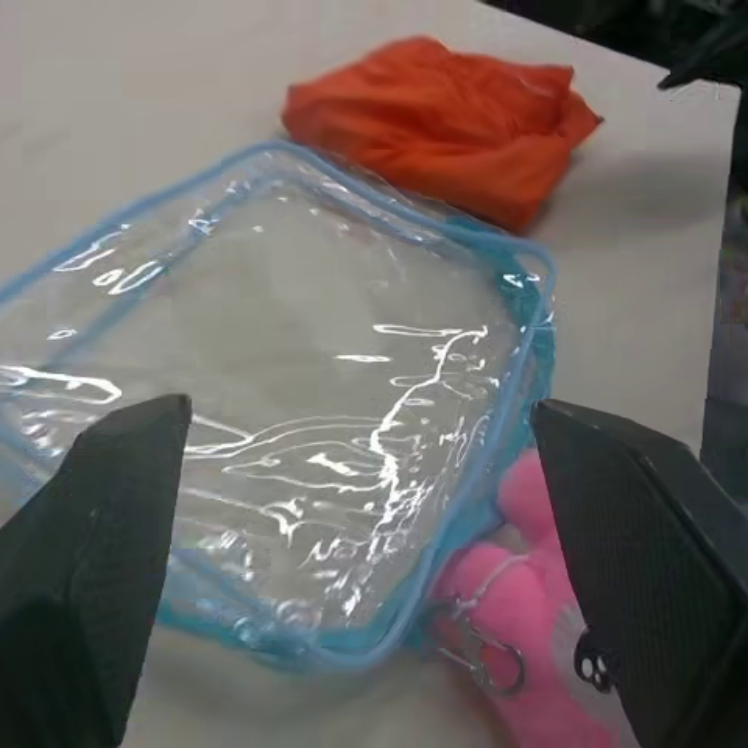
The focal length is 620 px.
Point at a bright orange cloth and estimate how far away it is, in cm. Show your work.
Location: (479, 133)
Edges: (335, 70), (568, 159)
Size in pixels = sqrt((568 - 335)^2 + (159 - 70)^2) = 249 px
Real size ≈ 15.8 cm
Depth = focal length * real size / size in pixels = 620 * 15.8 / 249 = 39.3 cm
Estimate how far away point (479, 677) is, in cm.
18.7
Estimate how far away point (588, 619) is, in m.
0.081
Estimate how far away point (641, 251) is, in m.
0.363
